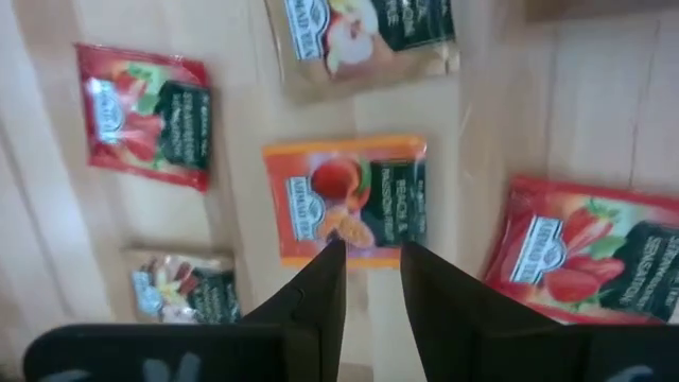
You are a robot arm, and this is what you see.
To bring the red sachet at 150,115 horizontally closer to the orange sachet at 345,200, is moving it leftward in the image the wrong way?
a. yes b. no
Answer: a
Which way should the gripper drift, left or right, to steer clear of the red sachet at 150,115?
a. left b. right
Answer: b
